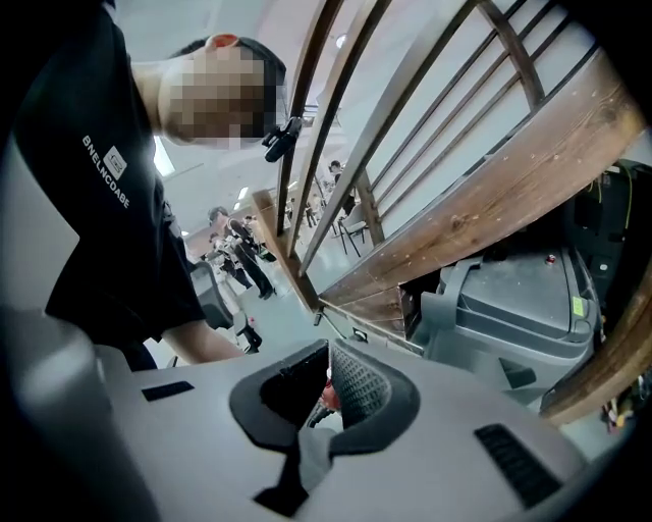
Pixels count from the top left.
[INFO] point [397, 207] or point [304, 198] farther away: Point [397, 207].
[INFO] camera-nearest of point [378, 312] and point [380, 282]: Point [380, 282].
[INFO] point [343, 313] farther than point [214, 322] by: 467 millimeters.
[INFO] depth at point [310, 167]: 580 millimeters.
